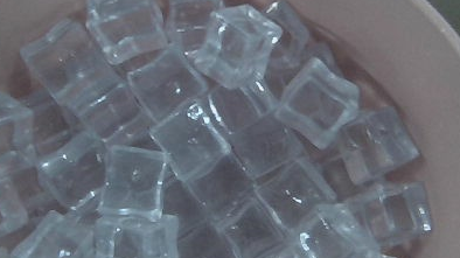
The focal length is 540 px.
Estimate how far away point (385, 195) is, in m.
0.202
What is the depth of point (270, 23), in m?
0.192
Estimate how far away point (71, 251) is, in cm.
19.2
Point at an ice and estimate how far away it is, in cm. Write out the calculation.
Pixel: (242, 36)
Endpoints: (220, 83), (253, 8)
Size in pixels = √((253 − 220)² + (83 − 8)²) = 82 px
Actual size ≈ 2.9 cm
Depth = focal length × actual size ÷ size in pixels = 540 × 2.9 ÷ 82 = 19.1 cm
